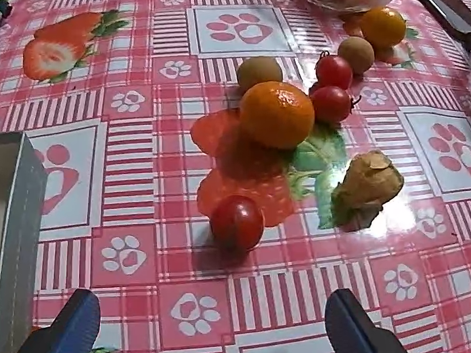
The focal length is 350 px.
A sideways reach starts at the brown round fruit seen at [356, 52] and ends at the red cherry tomato seen at [237, 221]. Which image direction is that, right or left?
Answer:
Left.
Keeping the red cherry tomato seen at [237, 221] visible while masking the brown round fruit seen at [356, 52], from which side of the image should a card slide in: right or left?
Answer:
Right.
